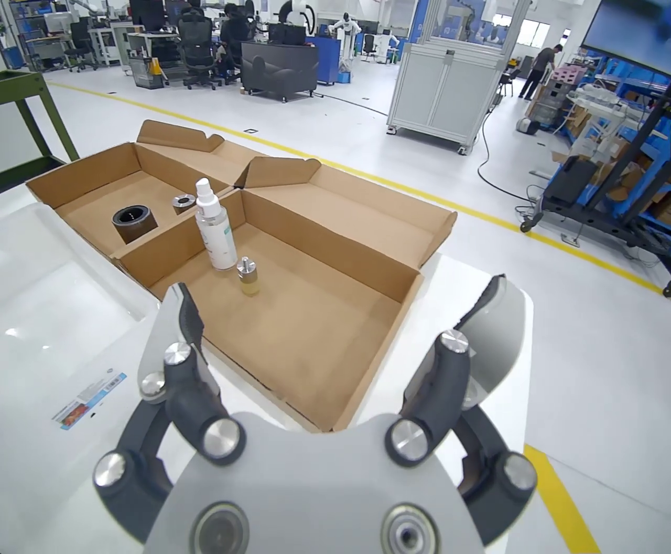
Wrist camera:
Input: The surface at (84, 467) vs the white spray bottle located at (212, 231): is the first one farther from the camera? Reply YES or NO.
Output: NO
